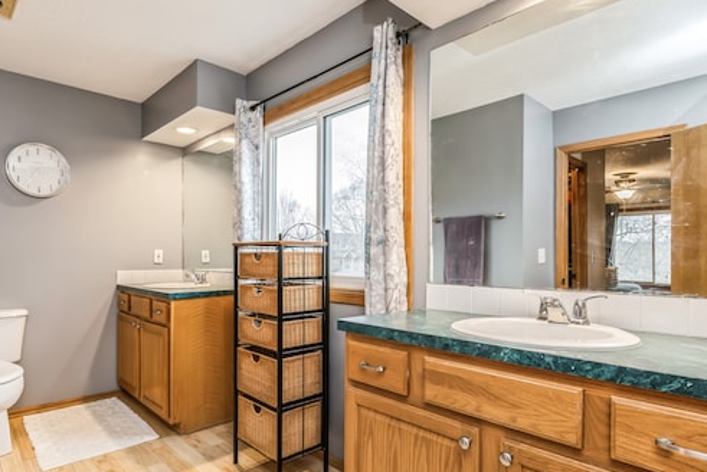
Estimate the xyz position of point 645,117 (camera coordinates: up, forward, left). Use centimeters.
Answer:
(37, 144, -92)

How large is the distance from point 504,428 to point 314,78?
200cm

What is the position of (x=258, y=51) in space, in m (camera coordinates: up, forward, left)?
(1.13, 2.65, 0.59)

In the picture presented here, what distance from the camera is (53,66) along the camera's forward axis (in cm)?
279

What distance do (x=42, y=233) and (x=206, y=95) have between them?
1.57m

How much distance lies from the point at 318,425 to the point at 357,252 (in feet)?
3.04

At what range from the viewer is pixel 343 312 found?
2.27 metres

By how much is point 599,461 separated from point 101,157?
3.55 m

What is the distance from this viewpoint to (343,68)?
231cm

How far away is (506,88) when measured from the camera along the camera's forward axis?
69.9 inches

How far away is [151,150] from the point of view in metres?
3.51

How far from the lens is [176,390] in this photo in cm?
252

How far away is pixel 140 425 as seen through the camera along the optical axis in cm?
267

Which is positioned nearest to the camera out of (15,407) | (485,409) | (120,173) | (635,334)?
(485,409)

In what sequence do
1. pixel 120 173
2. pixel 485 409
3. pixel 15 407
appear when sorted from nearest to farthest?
1. pixel 485 409
2. pixel 15 407
3. pixel 120 173

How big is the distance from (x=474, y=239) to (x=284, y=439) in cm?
128

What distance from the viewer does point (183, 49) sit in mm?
2598

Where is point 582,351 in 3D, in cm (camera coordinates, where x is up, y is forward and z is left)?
(-28, 105, -54)

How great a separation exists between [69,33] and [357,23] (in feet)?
5.35

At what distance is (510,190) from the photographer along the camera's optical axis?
68.6 inches

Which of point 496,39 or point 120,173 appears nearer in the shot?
point 496,39

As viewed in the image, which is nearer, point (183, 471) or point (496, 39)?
point (496, 39)

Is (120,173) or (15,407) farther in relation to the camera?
(120,173)
